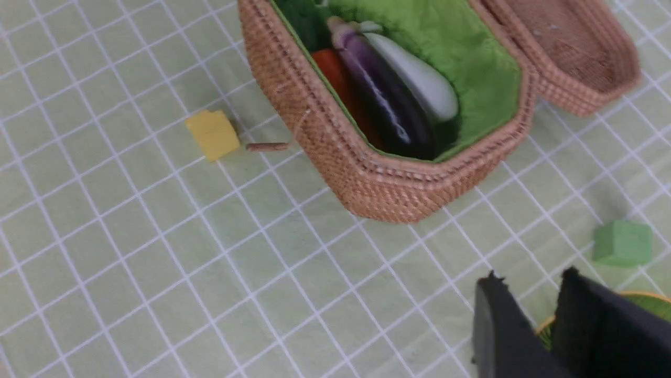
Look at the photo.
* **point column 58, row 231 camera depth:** 17.8 inches.
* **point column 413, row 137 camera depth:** 15.9 inches.
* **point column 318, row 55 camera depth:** 17.5 inches.
